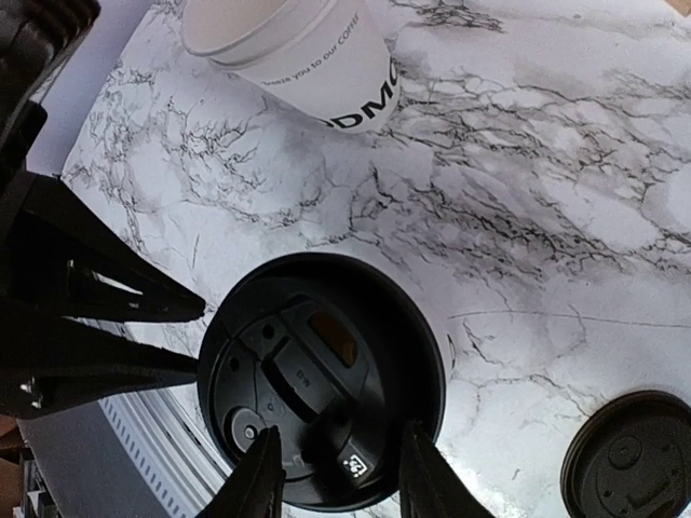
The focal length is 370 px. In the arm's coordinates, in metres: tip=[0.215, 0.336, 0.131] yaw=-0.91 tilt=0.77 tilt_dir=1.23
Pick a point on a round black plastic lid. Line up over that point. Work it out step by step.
Round black plastic lid: at (627, 464)
Going straight down, the gripper lands at: (347, 440)
Offset right in the picture ≈ 0.109 m
Offset up in the picture ≈ -0.048 m
Picture right, in the arm's axes = (cos(yaw), sin(yaw)) = (cos(-0.91), sin(-0.91)) = (0.614, -0.790)
Picture up, in the arm's axes = (-sin(yaw), cos(yaw)) = (0.790, 0.614)
Move = offset right · picture right + offset up · picture up = 0.109 · (0.614, -0.790) + (-0.048) · (0.790, 0.614) = (0.029, -0.116) m
Goal = tip + move = (0.215, 0.336) + (0.029, -0.116) = (0.244, 0.220) m
Length of the move = √(0.029² + (-0.116)²) = 0.120 m
Lined up before the move (within 0.02 m)? 0.120 ≥ 0.02, so no
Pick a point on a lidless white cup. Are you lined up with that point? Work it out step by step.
Lidless white cup: at (317, 53)
Going straight down, the gripper lands at: (347, 440)
Offset right in the picture ≈ -0.023 m
Offset up in the picture ≈ 0.152 m
Picture right, in the arm's axes = (cos(yaw), sin(yaw)) = (cos(-0.91), sin(-0.91)) = (0.614, -0.790)
Picture up, in the arm's axes = (-sin(yaw), cos(yaw)) = (0.790, 0.614)
Move = offset right · picture right + offset up · picture up = -0.023 · (0.614, -0.790) + 0.152 · (0.790, 0.614) = (0.106, 0.111) m
Goal = tip + move = (0.215, 0.336) + (0.106, 0.111) = (0.321, 0.447) m
Length of the move = √(0.106² + 0.111²) = 0.153 m
Lined up (within 0.02 m)? 0.153 ≥ 0.02, so no
